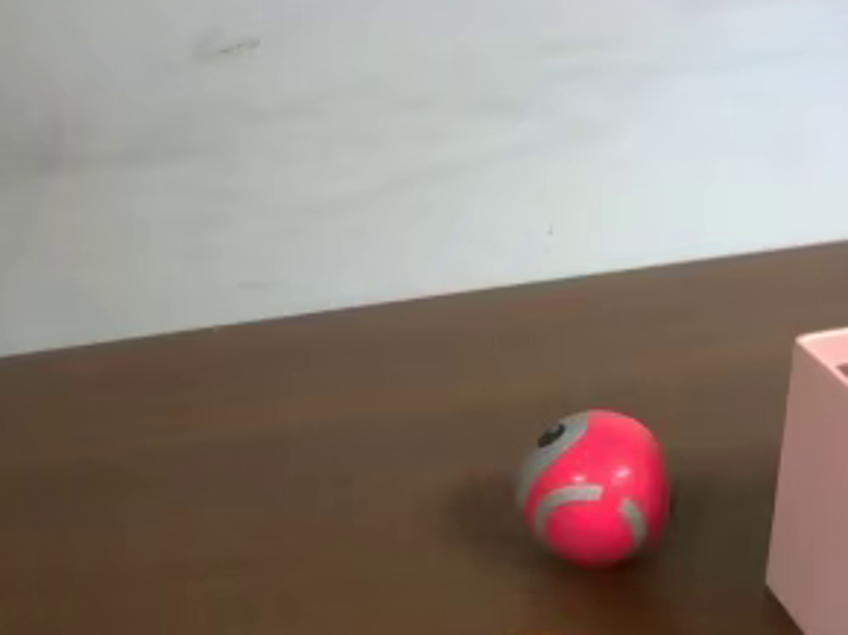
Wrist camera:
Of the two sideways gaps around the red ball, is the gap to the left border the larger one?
yes

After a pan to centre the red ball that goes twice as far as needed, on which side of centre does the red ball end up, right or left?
left

